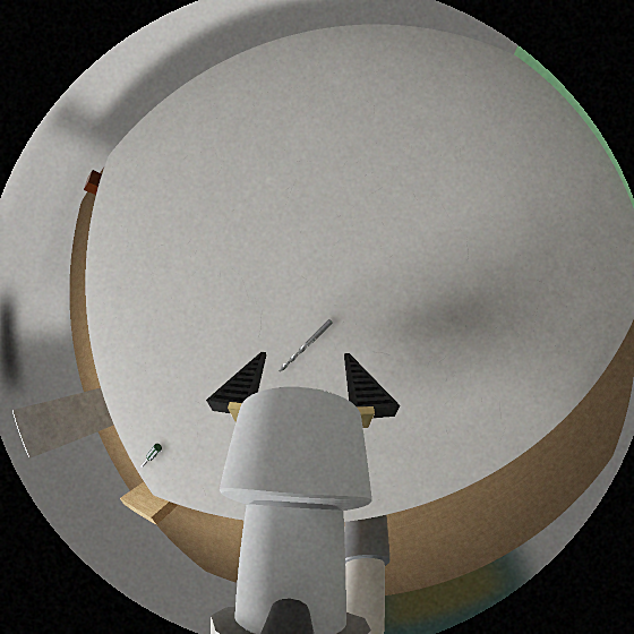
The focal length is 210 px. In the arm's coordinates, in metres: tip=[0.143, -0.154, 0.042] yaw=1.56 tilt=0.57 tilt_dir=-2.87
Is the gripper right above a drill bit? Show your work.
Drill bit: at (307, 343)
Going straight down, the gripper lands at: (311, 349)
Offset right in the image ≈ -0.003 m
Offset up in the image ≈ 0.007 m
Image right, in the arm's axes = (cos(yaw), sin(yaw)) = (cos(1.56), sin(1.56)) = (0.011, 1.000)
Image up, in the arm's axes = (-sin(yaw), cos(yaw)) = (-1.000, 0.011)
Move = offset right × image right + offset up × image up = -0.003 × (0.011, 1.000) + 0.007 × (-1.000, 0.011) = (-0.007, -0.003) m
Goal = tip + move = (0.143, -0.154) + (-0.007, -0.003) = (0.136, -0.157) m
Length of the move = √((-0.007)² + (-0.003)²) = 0.008 m
Lined up (within 0.02 m)? 0.008 < 0.02, so yes
